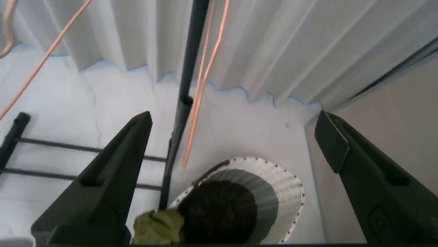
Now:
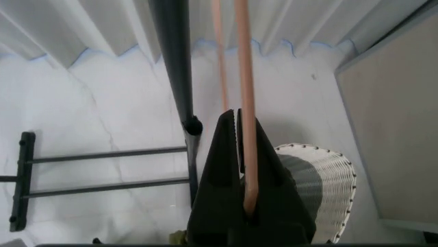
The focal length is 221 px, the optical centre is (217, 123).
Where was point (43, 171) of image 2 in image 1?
[25, 151]
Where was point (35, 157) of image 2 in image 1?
[23, 136]
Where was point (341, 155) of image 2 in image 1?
[295, 176]
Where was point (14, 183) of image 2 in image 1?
out of view
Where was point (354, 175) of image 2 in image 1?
[303, 194]
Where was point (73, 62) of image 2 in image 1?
[86, 67]
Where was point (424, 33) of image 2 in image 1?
[368, 102]
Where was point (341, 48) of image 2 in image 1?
[312, 108]
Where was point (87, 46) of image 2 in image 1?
[103, 57]
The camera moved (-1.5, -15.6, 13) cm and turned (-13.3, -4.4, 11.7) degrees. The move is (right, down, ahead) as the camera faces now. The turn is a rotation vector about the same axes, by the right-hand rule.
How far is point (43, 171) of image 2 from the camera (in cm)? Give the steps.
In image 1: (25, 151)
Lens distortion: small
With the camera's turn undone = (25, 151) rotated by (13.3, 4.4, -11.7) degrees = (60, 133)
Shift in y = 133 - 171 = -38 px
Pixels from centre = 133 - 123 = 10 px
Depth = (focal length × move down - pixels from centre × move ahead) / shift = (221 × (-15.6) - 10 × 13) / (-38) = (-3447.6 - 130) / (-38) = -3577.6 / (-38) = 94.1 cm
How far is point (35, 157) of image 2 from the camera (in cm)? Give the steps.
In image 1: (23, 136)
Lens distortion: too large to triangulate
Depth by eye ≈ 96.3 cm
